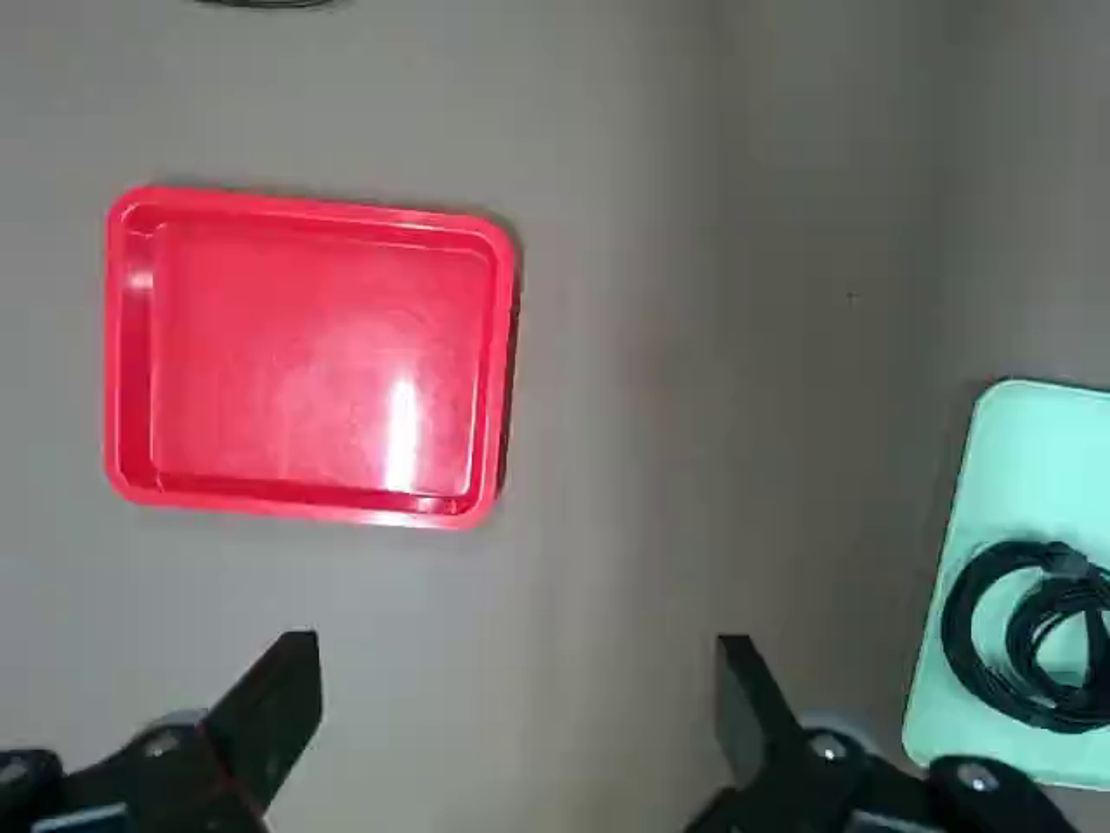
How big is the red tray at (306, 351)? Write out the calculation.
Actual span ≈ 32.9 cm
Edge pixels: (106, 341), (506, 375)
Apparent span = √((506 - 106)² + (375 - 341)²) = 401 px
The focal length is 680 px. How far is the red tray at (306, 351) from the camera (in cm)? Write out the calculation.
Depth = focal length × actual span / apparent span = 680 × 32.9 / 401 = 55.8 cm
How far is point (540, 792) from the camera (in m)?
0.643
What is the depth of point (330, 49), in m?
0.554
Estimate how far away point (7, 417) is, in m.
0.583
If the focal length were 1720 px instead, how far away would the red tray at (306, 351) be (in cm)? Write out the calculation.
Depth = focal length × actual span / apparent span = 1720 × 32.9 / 401 = 141.1 cm
